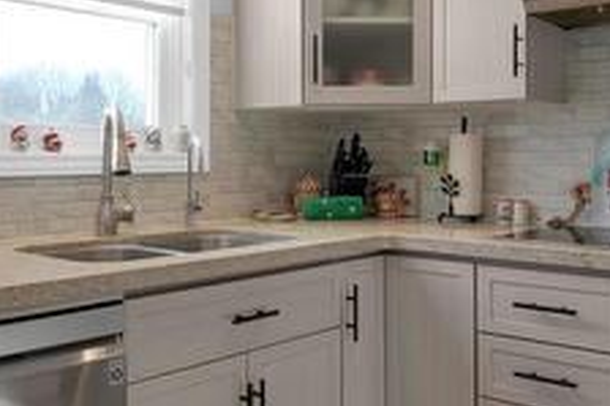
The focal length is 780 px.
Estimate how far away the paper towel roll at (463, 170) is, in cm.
298.2
